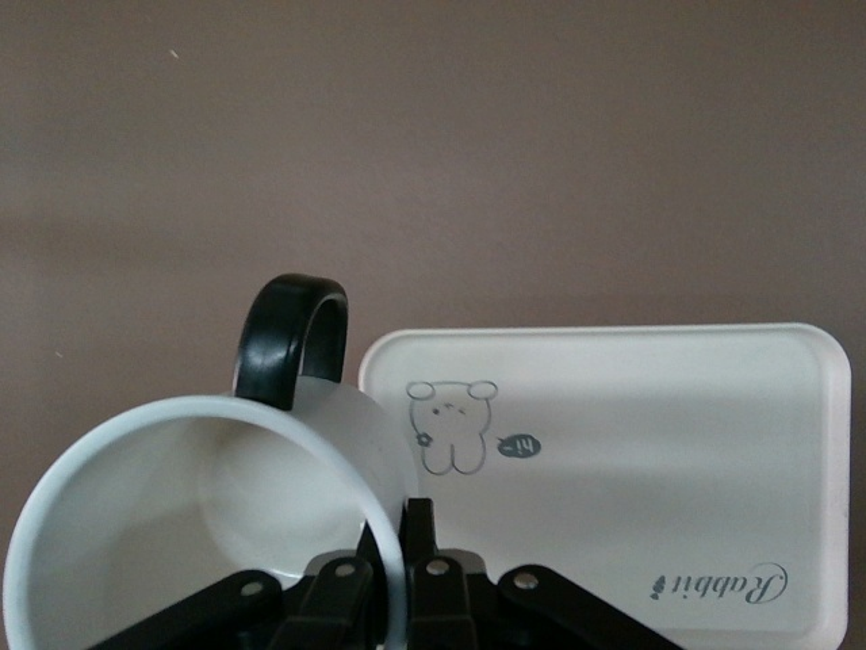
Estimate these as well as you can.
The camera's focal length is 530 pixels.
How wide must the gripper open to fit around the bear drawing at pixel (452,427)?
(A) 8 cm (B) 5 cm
(B)
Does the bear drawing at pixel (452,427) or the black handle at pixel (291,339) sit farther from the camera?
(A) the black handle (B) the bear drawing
(B)
